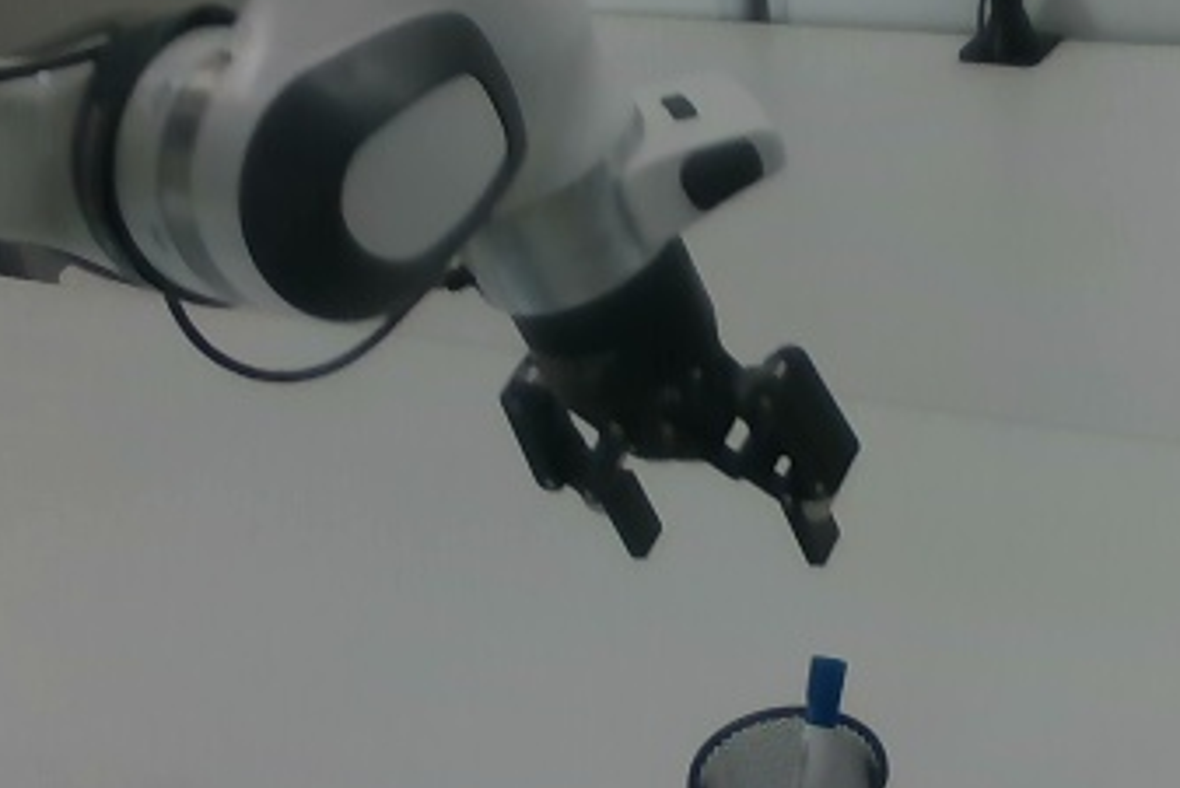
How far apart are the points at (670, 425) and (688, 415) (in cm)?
0.9
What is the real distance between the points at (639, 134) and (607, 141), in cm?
1.9
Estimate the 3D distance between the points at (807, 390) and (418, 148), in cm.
21.3
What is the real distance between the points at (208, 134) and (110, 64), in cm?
7.9
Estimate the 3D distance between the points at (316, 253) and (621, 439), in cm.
21.6
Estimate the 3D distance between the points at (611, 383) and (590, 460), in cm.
7.9
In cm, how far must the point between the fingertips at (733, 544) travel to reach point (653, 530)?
4.4
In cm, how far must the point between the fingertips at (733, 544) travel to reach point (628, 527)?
4.8
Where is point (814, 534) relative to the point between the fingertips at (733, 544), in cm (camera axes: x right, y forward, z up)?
3.3, -4.0, 0.5
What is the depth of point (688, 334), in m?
0.832
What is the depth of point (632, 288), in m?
0.810
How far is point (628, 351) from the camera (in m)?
0.820
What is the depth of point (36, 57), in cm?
75.2
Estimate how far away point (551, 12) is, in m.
0.742
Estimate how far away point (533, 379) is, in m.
0.898
